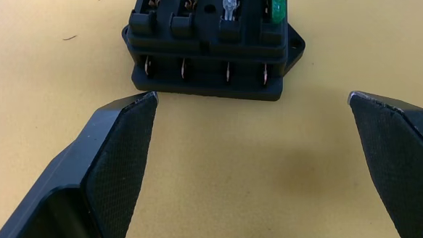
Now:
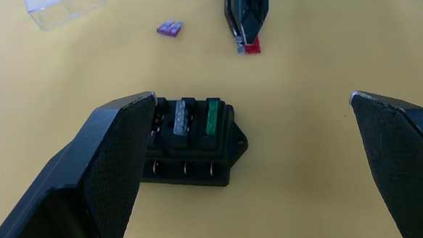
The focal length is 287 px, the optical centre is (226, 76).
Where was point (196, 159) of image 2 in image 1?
[246, 59]
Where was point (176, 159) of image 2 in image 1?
[217, 57]
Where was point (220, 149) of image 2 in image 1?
[283, 44]
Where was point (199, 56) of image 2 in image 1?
out of view
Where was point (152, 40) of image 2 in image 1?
out of view
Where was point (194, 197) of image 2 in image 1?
[234, 112]
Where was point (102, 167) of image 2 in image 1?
on the gripper
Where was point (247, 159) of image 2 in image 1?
[302, 70]
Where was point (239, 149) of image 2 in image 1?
[295, 53]
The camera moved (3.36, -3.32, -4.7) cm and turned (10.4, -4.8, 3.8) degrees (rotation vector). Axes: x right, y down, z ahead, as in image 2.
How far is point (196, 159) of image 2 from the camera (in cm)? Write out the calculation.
Match in image 1: (246, 59)
Lens distortion: small
Without the rotation = (246, 59) rotated by (-10.4, 4.8, -3.8) degrees = (271, 109)
Parallax in x = 271 − 196 = 75 px
Pixels from centre = 271 − 226 = 45 px
Depth = (focal length × move right − pixels from centre × move ahead) / parallax = (287 × 3.36 − 45 × (-4.7)) / 75 = (964.32 − (-211.5)) / 75 = 1175.82 / 75 = 15.7 cm
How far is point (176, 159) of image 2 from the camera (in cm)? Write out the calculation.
Match in image 1: (217, 57)
Lens distortion: small
Without the rotation = (217, 57) rotated by (-10.4, 4.8, -3.8) degrees = (242, 109)
Parallax in x = 242 − 176 = 66 px
Pixels from centre = 242 − 226 = 16 px
Depth = (focal length × move right − pixels from centre × move ahead) / parallax = (287 × 3.36 − 16 × (-4.7)) / 66 = (964.32 − (-75.2)) / 66 = 1039.52 / 66 = 15.8 cm
